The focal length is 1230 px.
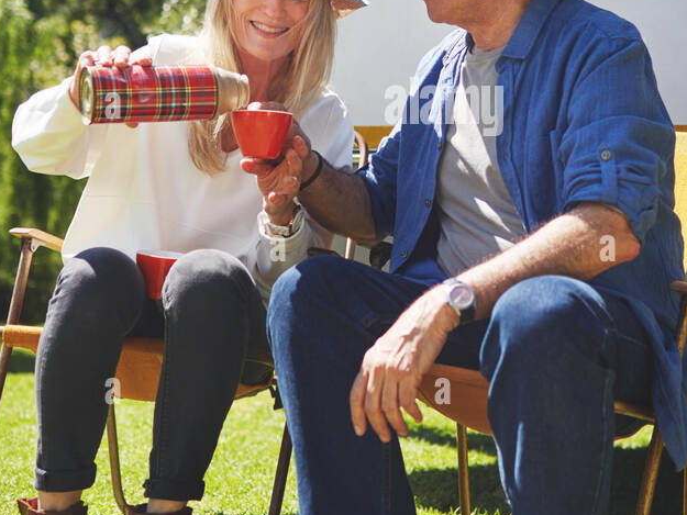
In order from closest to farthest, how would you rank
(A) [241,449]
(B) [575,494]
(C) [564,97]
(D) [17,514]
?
(B) [575,494]
(C) [564,97]
(D) [17,514]
(A) [241,449]

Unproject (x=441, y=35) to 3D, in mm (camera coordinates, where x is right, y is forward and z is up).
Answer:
(283, 3514, 644)

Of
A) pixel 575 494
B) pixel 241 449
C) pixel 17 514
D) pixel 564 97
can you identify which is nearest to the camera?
pixel 575 494

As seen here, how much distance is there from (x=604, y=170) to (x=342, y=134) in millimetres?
885

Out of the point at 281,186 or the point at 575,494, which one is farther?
the point at 281,186

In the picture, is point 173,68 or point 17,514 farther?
point 17,514

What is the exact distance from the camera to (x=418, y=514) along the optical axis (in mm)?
3655

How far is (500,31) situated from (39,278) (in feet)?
22.0

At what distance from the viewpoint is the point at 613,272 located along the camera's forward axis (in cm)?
219

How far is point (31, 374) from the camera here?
6.55 metres

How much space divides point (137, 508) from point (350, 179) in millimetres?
782

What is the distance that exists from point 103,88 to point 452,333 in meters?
0.78

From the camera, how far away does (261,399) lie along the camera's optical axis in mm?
6193

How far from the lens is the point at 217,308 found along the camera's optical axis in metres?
2.41

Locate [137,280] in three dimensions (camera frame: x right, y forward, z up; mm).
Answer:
(-416, 2547, -45)

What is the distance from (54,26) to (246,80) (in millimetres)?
7598

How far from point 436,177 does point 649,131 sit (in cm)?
52

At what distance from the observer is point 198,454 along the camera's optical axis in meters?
2.43

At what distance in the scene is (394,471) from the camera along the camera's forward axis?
2.47 meters

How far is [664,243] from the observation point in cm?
229

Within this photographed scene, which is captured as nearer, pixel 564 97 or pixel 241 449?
pixel 564 97

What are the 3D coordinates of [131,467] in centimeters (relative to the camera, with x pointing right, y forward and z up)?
(-68, 411, -67)

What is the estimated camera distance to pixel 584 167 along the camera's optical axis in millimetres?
2077
